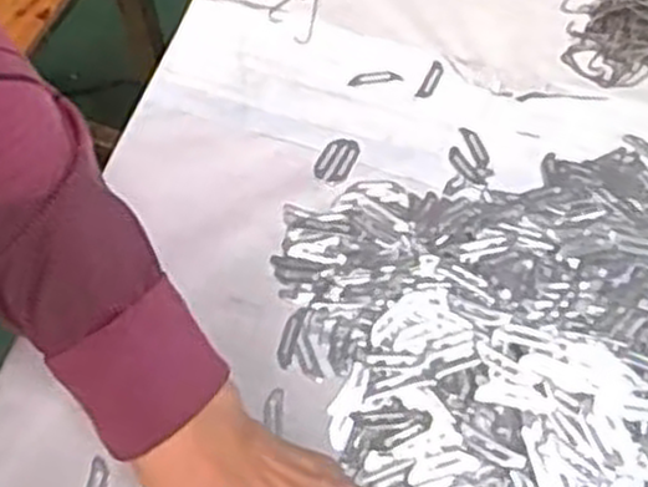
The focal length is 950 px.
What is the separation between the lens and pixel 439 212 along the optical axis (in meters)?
0.569

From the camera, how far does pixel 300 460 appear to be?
413 millimetres

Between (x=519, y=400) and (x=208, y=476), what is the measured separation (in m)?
0.185

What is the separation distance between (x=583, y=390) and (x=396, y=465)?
103 millimetres

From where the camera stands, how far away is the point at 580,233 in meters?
0.545

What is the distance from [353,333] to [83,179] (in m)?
0.205

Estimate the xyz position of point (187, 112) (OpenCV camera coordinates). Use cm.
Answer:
(-8.7, -8.3, 60.6)

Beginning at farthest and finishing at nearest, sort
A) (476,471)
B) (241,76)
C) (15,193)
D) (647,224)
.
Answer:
(241,76) → (647,224) → (476,471) → (15,193)

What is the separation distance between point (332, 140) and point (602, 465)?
0.248 metres

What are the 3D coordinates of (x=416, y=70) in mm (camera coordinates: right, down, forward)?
(61, -115, 628)

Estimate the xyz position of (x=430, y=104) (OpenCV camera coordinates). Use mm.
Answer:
(70, -91, 616)

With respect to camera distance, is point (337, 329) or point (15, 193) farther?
point (337, 329)

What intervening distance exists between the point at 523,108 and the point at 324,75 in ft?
0.434

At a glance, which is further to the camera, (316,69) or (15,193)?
(316,69)

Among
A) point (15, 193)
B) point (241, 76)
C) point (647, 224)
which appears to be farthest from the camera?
point (241, 76)

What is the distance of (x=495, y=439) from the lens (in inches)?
19.33

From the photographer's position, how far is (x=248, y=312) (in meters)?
0.542

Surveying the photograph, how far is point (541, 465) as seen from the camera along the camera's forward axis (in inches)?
19.06

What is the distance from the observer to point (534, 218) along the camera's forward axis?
21.75 inches

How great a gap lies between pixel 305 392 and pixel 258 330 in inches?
1.79

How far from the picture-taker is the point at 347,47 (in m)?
0.638

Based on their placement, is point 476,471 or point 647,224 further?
point 647,224

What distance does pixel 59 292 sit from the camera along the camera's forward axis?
0.354m
